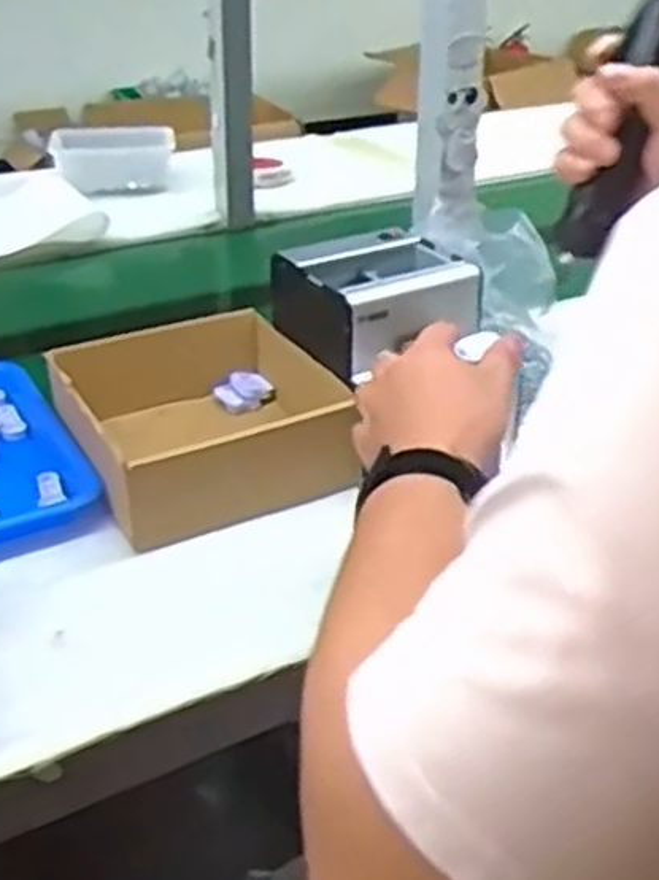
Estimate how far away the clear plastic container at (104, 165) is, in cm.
146.0
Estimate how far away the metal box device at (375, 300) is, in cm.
85.1
